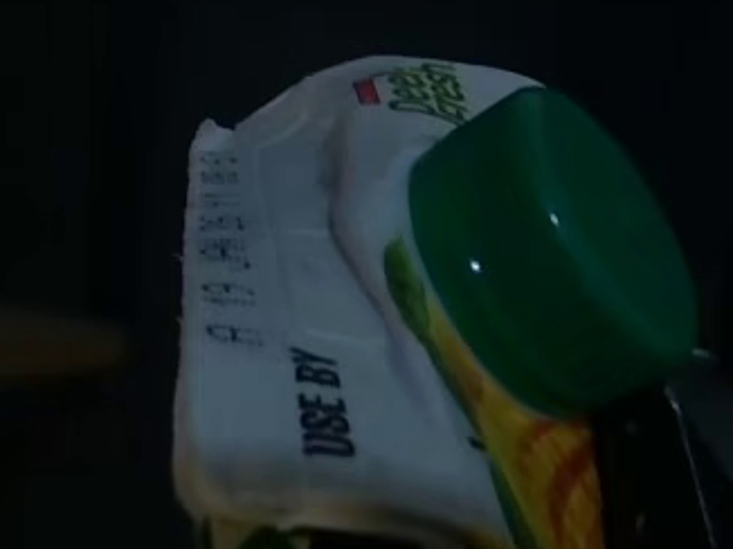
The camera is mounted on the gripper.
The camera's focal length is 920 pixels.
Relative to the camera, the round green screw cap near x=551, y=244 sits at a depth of 2.6 inches.
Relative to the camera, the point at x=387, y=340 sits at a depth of 2.8 inches.
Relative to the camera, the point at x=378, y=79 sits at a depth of 4.3 inches.
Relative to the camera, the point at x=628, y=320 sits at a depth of 2.7 inches.
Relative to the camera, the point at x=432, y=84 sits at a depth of 4.3 inches.
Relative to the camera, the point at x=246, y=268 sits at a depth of 3.0 inches.
